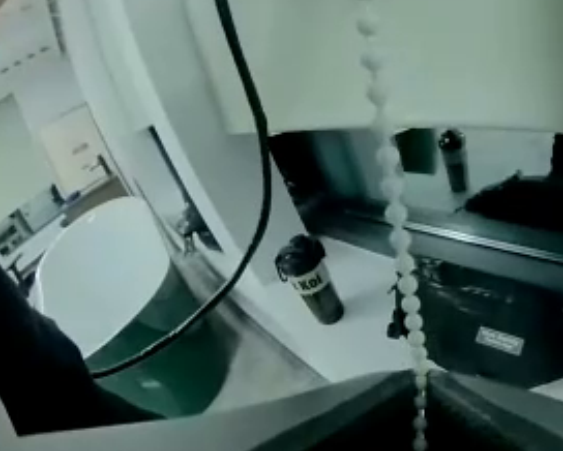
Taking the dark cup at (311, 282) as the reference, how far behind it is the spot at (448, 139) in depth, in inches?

6.9 in.

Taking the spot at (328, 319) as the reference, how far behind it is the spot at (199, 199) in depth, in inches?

7.7 in.

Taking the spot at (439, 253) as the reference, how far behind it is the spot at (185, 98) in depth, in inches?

4.1 in.

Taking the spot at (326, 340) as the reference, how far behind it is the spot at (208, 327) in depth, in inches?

22.8 in.

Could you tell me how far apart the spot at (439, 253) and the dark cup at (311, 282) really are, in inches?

10.4 in.

